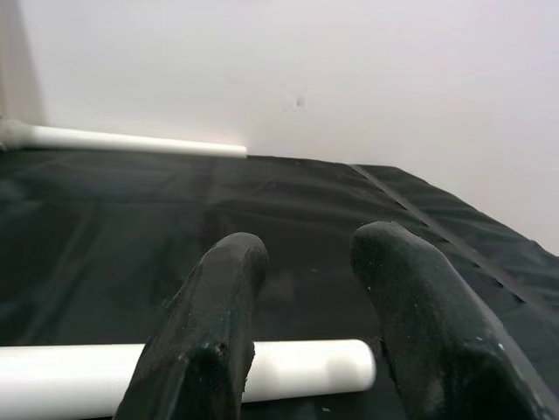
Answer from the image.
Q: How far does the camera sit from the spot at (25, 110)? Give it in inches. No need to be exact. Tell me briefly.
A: About 21 inches from the camera.
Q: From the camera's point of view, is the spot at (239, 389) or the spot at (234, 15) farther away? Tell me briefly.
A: The spot at (234, 15) lies farther out.
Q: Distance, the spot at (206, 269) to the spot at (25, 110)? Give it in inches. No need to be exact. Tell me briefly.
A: ~24 inches
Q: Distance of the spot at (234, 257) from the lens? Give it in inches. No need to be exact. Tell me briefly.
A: Looks like 3 inches.
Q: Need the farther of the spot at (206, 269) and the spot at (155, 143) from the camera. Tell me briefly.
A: Farther: the spot at (155, 143)
